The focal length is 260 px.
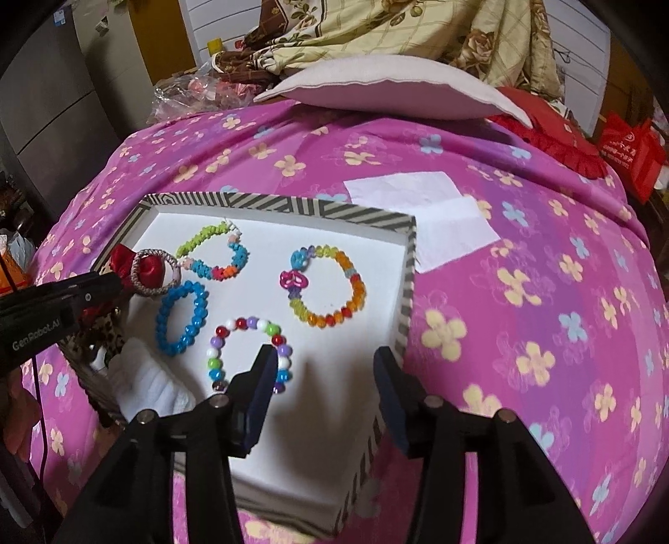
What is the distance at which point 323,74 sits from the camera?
28.6cm

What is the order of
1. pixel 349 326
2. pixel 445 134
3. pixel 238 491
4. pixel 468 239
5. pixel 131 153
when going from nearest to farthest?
pixel 238 491 → pixel 349 326 → pixel 468 239 → pixel 445 134 → pixel 131 153

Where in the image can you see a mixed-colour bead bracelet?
[248,350]

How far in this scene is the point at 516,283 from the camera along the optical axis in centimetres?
18.7

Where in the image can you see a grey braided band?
(155, 272)

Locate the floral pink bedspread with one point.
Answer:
(522, 293)

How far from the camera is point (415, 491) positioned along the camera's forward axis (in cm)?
11.7

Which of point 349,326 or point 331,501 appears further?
point 349,326

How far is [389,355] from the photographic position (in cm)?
10.7

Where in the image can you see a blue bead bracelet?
[182, 318]

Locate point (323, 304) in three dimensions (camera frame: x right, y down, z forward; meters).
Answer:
(0.000, 0.014, 0.195)

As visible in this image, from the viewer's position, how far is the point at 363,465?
0.108 meters

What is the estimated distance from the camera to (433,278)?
7.90 inches

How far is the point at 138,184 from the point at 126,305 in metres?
0.314

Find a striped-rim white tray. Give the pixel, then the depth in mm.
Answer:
(407, 268), 174 mm

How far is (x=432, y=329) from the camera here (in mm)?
177

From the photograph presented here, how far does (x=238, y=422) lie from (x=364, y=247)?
0.587ft

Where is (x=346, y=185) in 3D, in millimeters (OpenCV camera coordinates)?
(27, -115, 274)

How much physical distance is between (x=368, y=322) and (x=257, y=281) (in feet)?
0.322

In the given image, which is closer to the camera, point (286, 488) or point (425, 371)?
point (286, 488)

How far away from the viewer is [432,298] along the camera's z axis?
19.1cm

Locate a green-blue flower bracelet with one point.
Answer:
(214, 254)

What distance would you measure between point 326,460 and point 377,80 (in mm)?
421
